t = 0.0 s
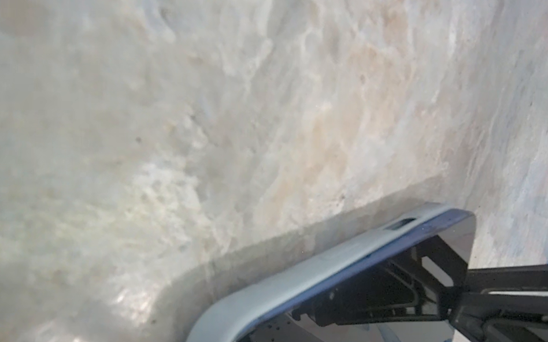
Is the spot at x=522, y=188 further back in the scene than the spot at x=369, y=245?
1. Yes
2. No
1.
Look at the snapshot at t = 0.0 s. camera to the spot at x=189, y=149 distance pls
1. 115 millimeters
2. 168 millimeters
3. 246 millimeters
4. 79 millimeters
4.
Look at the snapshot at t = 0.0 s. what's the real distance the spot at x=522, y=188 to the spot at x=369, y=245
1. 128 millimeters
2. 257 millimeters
2.
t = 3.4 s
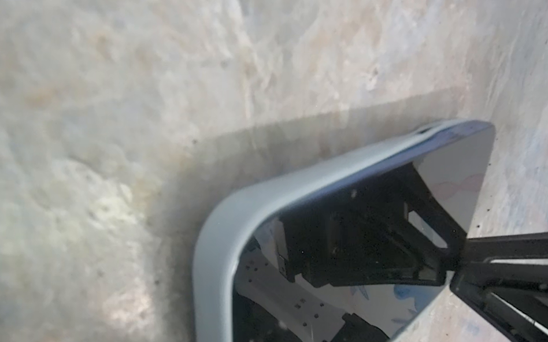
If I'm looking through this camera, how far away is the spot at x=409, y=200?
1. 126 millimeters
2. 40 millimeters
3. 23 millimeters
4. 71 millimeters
1.
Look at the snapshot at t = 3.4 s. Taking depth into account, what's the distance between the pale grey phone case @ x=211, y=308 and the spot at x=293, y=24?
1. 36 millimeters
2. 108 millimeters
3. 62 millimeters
3.
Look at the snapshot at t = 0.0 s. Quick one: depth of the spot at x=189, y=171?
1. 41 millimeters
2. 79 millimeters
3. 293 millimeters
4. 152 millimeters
2.
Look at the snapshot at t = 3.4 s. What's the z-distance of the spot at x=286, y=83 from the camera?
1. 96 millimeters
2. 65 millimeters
1.
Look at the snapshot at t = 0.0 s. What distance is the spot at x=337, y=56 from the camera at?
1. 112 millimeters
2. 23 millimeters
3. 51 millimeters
1.
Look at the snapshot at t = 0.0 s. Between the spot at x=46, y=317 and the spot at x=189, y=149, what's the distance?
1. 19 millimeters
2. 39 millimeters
2.
